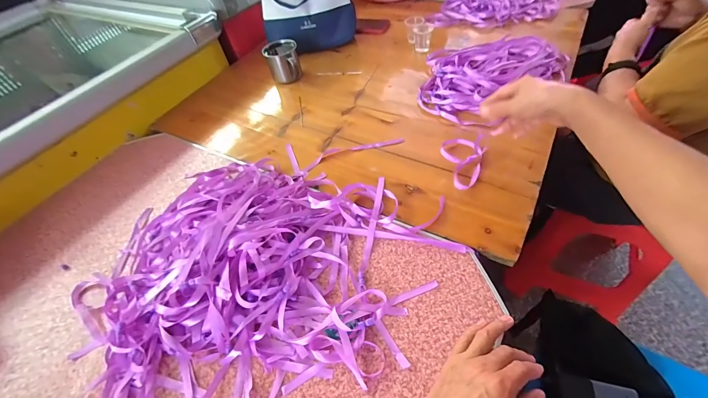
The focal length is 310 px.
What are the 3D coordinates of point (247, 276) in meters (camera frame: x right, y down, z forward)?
(-0.142, 0.103, 0.415)

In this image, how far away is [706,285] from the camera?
265 millimetres

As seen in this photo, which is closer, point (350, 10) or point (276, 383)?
point (276, 383)

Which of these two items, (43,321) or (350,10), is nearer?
(43,321)

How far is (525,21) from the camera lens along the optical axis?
2.732 feet

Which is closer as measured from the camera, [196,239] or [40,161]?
[196,239]

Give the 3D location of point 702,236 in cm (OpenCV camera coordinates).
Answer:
(29.9, 3.2, 26.6)

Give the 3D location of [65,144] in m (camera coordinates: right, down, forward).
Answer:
(-0.570, -0.108, 0.614)

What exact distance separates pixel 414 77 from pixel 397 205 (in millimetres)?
381

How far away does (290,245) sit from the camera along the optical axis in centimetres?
45.8

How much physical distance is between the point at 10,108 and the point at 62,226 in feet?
2.330

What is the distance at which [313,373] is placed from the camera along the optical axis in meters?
0.377

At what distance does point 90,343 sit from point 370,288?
15.22 inches

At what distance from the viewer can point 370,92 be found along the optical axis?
720mm

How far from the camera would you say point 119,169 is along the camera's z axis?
625 mm

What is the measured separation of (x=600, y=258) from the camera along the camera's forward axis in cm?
109.4

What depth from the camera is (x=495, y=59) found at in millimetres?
701

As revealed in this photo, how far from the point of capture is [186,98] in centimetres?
82.8

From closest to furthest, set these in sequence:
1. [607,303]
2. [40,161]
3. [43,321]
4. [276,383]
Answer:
[276,383], [43,321], [40,161], [607,303]

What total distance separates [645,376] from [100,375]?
2.937 feet

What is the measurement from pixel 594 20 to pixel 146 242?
57.80 inches

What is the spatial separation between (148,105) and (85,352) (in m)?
0.553

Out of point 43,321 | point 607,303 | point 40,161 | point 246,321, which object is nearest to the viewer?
point 246,321
